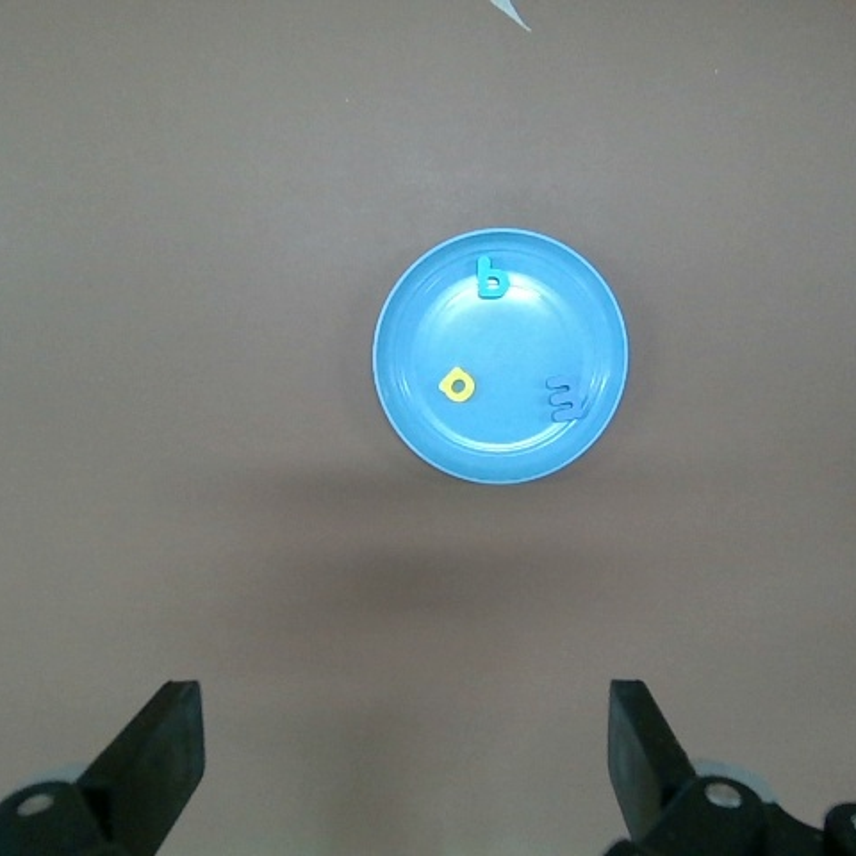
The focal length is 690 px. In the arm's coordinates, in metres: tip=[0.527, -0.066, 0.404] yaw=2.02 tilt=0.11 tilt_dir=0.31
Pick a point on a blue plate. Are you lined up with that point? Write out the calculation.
Blue plate: at (500, 334)
Spot straight below the gripper: (445, 415)
Offset right in the image ≈ 0.045 m
Offset up in the image ≈ 0.064 m
Image right, in the arm's axes = (cos(yaw), sin(yaw)) = (cos(2.02), sin(2.02)) = (-0.434, 0.901)
Image up, in the arm's axes = (-sin(yaw), cos(yaw)) = (-0.901, -0.434)
Move = offset right × image right + offset up × image up = 0.045 × (-0.434, 0.901) + 0.064 × (-0.901, -0.434) = (-0.077, 0.013) m
Target = tip + move = (0.527, -0.066) + (-0.077, 0.013) = (0.450, -0.053) m
Length of the move = √((-0.077)² + 0.013²) = 0.078 m
Lined up (within 0.02 m)? 0.078 ≥ 0.02, so no
